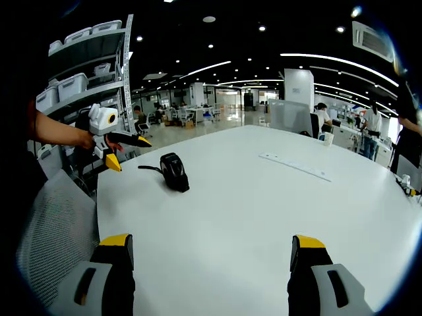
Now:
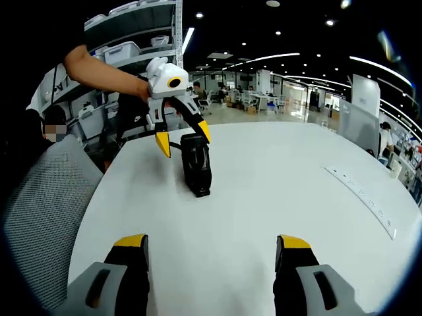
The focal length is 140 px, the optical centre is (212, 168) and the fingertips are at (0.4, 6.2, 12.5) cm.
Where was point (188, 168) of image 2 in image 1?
[172, 176]
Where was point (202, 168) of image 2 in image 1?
[180, 173]
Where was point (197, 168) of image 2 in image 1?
[178, 174]
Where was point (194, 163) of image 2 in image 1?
[177, 171]
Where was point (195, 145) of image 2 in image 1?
[175, 160]
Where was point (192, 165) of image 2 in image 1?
[176, 173]
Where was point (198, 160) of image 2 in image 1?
[179, 169]
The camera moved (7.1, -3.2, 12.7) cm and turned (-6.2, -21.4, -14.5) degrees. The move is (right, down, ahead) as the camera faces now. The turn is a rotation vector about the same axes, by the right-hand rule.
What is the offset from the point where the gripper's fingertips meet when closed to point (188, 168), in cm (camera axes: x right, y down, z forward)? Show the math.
Match in image 1: (172, 176)
Lens distortion: small
Corrected for the turn = (172, 176) rotated by (6.2, 21.4, 14.5) degrees = (226, 157)
Shift in x = 226 - 188 = 38 px
Pixels from centre = 226 - 212 = 14 px
Depth = (focal length × move right - pixels from centre × move ahead) / shift = (140 × 7.1 - 14 × 12.7) / 38 = (994 - 177.8) / 38 = 816.2 / 38 = 21.5 cm
Right of the camera = (x - centre x) × depth / focal length = (188 - 212) × 21.5 / 140 = -3.7 cm
Down from the camera = (y - centre y) × depth / focal length = (168 - 168) × 21.5 / 140 = 0.0 cm
From the fingertips = (right, down, depth) - fingertips = (-3.7, 0.0, 21.5) - (0.4, 6.2, 12.5) = (-4.1, -6.2, 9.0) cm
Between the fingers? no
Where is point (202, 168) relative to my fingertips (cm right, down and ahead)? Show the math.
Match in image 1: (180, 173)
Lens distortion: small
Corrected for the turn = (180, 173) rotated by (6.2, 21.4, 14.5) degrees = (234, 156)
Shift in x = 234 - 202 = 32 px
Pixels from centre = 234 - 212 = 22 px
Depth = (focal length × move right - pixels from centre × move ahead) / shift = (140 × 7.1 - 22 × 12.7) / 32 = (994 - 279.4) / 32 = 714.6 / 32 = 22.3 cm
Right of the camera = (x - centre x) × depth / focal length = (202 - 212) × 22.3 / 140 = -1.6 cm
Down from the camera = (y - centre y) × depth / focal length = (168 - 168) × 22.3 / 140 = 0.0 cm
From the fingertips = (right, down, depth) - fingertips = (-1.6, 0.0, 22.3) - (0.4, 6.2, 12.5) = (-2.0, -6.2, 9.8) cm
Between the fingers? no
